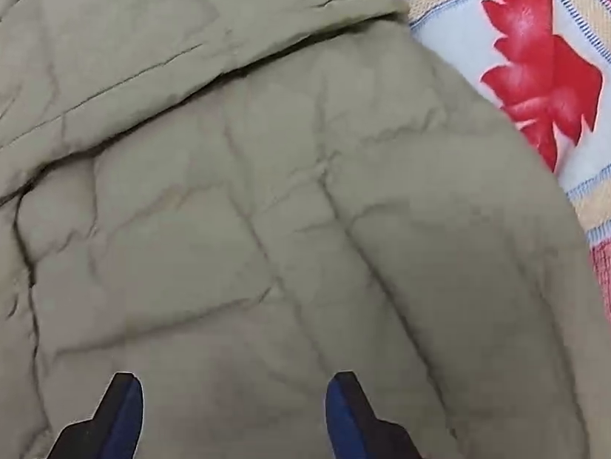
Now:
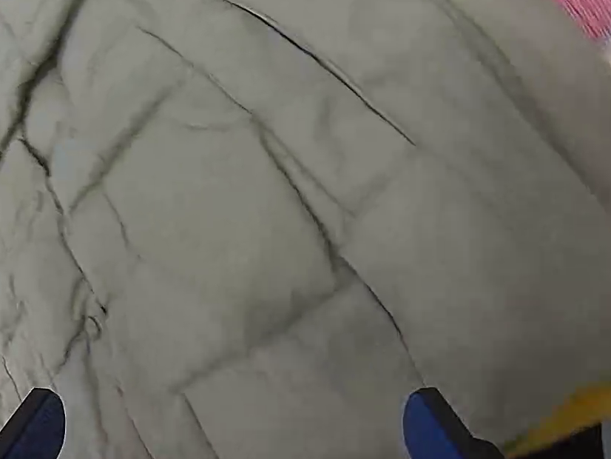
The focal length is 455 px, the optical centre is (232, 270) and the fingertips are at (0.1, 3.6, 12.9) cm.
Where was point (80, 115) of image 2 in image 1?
[109, 251]
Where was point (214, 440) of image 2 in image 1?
out of view
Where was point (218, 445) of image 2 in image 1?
out of view
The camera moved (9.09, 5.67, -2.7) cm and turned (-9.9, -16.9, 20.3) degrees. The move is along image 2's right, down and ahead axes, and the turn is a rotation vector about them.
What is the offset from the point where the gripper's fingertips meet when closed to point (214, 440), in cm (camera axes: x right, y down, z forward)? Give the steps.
Same point in image 1: out of view, so can't triangulate
Depth by eye ~ 19.9 cm
Right of the camera ~ -0.8 cm
Down from the camera ~ 7.8 cm
Offset = (right, down, depth) - fingertips = (-0.8, 7.8, 19.9) - (0.1, 3.6, 12.9) = (-0.9, 4.2, 7.0) cm
Between the fingers? no
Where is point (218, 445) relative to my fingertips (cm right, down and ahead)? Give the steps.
Same point in image 1: out of view, so can't triangulate
Depth by eye ~ 19.8 cm
Right of the camera ~ -0.6 cm
Down from the camera ~ 8.0 cm
Offset = (right, down, depth) - fingertips = (-0.6, 8.0, 19.8) - (0.1, 3.6, 12.9) = (-0.7, 4.4, 6.9) cm
Between the fingers? no
